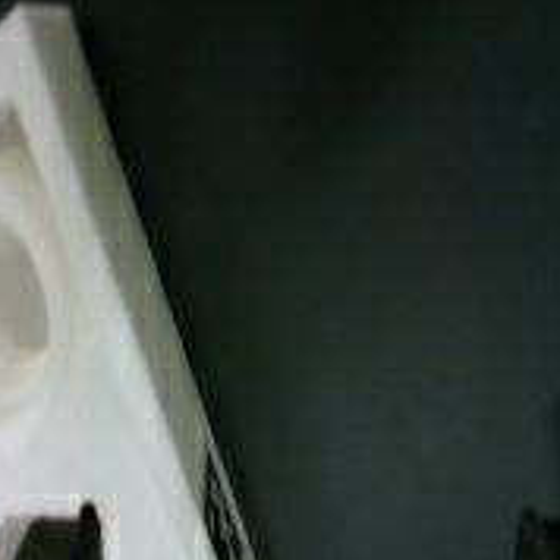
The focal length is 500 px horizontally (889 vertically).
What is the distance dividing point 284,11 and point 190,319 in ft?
0.17

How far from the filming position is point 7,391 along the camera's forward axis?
10.9cm

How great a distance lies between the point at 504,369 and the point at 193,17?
0.10 meters

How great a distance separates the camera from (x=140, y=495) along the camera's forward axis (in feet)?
0.45

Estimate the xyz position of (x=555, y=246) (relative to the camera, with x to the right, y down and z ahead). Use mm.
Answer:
(79, -5, 143)

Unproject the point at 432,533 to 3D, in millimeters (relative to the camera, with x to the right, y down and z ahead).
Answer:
(47, 44, 154)

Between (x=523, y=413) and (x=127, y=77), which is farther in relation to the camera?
(x=523, y=413)

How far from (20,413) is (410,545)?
111mm

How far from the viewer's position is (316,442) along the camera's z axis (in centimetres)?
14.4

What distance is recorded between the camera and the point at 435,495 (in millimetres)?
152

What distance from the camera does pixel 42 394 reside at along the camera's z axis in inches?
4.14

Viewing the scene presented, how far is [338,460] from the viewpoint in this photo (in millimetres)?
146

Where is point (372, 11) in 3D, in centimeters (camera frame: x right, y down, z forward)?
(2.3, -3.8, 12.6)

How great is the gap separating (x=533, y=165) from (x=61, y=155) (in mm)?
119

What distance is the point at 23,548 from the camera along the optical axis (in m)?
0.07

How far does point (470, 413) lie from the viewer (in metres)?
0.15

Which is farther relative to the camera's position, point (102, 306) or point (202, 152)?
point (202, 152)

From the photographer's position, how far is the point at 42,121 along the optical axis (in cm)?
9.1

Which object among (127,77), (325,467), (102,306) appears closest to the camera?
(102,306)

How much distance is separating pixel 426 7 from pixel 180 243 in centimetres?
7.1

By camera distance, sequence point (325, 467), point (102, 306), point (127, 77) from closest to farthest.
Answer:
point (102, 306), point (127, 77), point (325, 467)

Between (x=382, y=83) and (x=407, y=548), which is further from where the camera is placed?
(x=407, y=548)

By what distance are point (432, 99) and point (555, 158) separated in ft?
0.12
